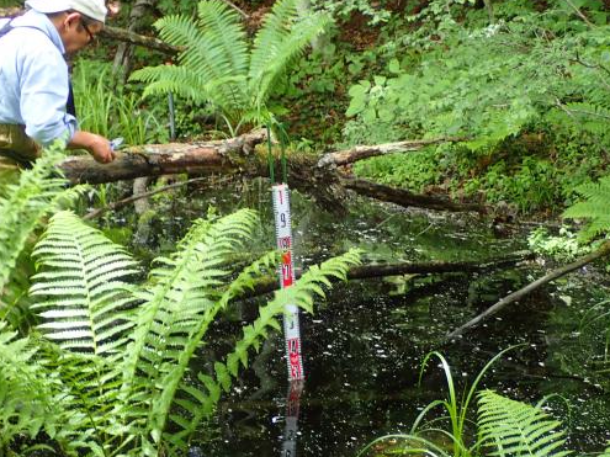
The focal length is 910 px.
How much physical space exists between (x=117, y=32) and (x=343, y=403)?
519 centimetres

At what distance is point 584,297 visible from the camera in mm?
5583

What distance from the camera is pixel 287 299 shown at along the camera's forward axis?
8.65ft

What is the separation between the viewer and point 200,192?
26.1ft

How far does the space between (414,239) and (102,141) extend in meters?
2.89

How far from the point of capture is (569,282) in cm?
586

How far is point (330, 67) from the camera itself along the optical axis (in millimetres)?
9831

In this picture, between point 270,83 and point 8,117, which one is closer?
point 8,117

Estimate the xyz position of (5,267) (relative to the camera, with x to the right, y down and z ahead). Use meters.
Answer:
(-0.96, 0.13, 2.88)

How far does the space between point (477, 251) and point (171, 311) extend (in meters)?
4.00

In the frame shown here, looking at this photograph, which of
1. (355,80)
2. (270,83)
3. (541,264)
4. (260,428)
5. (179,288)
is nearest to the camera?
(179,288)

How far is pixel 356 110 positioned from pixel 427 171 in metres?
0.92

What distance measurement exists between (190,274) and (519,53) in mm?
3996

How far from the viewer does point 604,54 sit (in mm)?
5030

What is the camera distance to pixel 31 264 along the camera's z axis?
462 cm

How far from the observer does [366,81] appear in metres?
7.79

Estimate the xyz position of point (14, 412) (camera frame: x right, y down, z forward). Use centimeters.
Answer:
(-85, 54, 261)

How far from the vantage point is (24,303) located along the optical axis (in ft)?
14.4

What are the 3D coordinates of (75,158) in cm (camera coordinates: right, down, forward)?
(-134, -41, 529)

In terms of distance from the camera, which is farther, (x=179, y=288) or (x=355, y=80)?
(x=355, y=80)

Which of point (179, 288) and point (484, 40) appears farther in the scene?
point (484, 40)

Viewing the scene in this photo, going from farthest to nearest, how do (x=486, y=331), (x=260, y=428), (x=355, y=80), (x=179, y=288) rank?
(x=355, y=80) → (x=486, y=331) → (x=260, y=428) → (x=179, y=288)

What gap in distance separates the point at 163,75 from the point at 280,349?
3556mm
